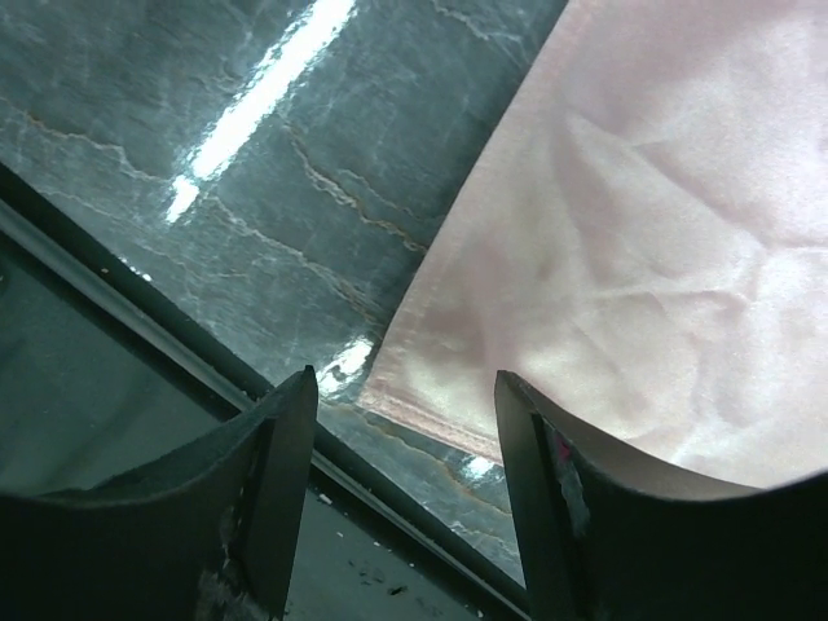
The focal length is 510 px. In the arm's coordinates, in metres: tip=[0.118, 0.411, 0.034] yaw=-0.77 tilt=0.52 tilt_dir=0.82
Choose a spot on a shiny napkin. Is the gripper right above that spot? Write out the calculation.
Shiny napkin: at (628, 258)
Going straight down, the gripper lands at: (406, 356)
Error right in the image: about 0.070 m
Error up in the image: about 0.031 m
Image right, in the arm's axes = (cos(yaw), sin(yaw)) = (cos(-0.77), sin(-0.77)) = (0.718, -0.696)
Image up, in the arm's axes = (-sin(yaw), cos(yaw)) = (0.696, 0.718)
Move = error right * image right + error up * image up = 0.070 * (0.718, -0.696) + 0.031 * (0.696, 0.718) = (0.072, -0.026) m
Goal = tip + move = (0.118, 0.411) + (0.072, -0.026) = (0.190, 0.385) m
Distance to move = sqrt(0.072^2 + (-0.026)^2) = 0.077 m
Lined up (within 0.02 m)? 0.077 >= 0.02, so no
